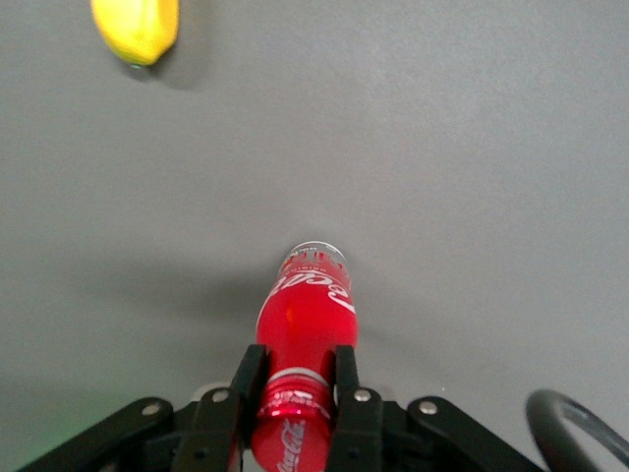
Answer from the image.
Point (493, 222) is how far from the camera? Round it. 30 centimeters.
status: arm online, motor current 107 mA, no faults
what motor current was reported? 107 mA
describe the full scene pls Two black gripper fingers are on either side of a red container with white Coca-Cola lettering, over a plain grey surface. A yellow lemon-shaped item is partly cut off at the top left. A black cable loops in at the lower right.
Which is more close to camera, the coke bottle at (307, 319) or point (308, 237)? The coke bottle at (307, 319).
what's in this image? A wrist camera view of a black gripper with its fingers around a red Coca-Cola bottle, with a yellow lemon-like object near the top left on a grey surface.
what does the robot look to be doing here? grasping a red drink container
